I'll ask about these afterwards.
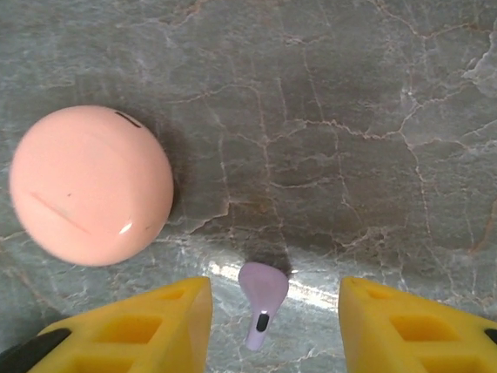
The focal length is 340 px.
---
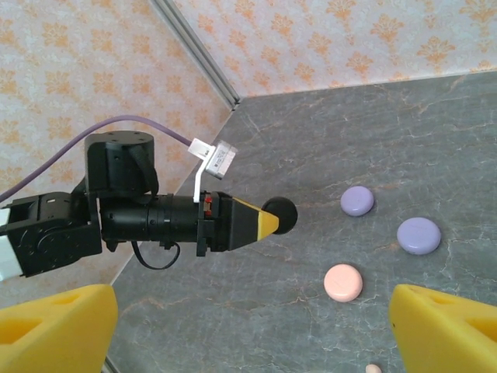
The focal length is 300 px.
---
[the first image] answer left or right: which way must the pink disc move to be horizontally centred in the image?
right
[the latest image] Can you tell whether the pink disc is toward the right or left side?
right
